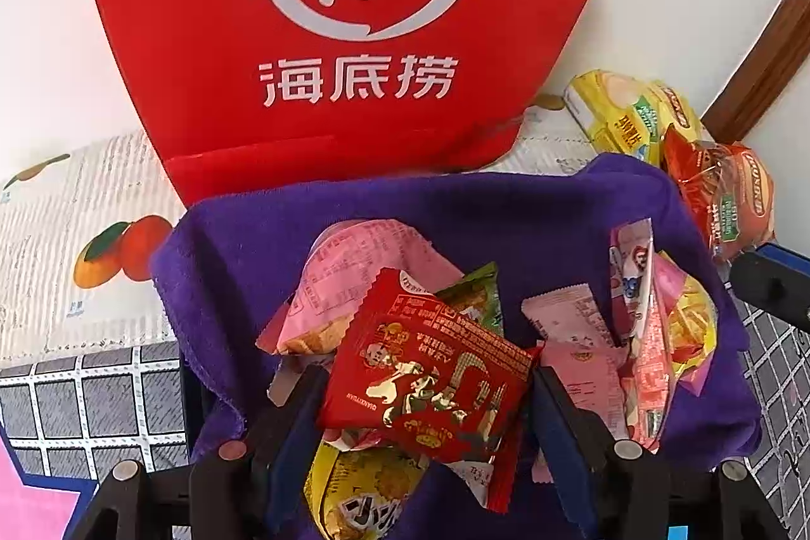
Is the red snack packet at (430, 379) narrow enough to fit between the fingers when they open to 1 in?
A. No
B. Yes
A.
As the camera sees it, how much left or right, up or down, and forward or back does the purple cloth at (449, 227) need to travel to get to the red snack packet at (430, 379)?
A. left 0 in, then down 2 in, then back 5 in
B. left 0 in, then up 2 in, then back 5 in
A.
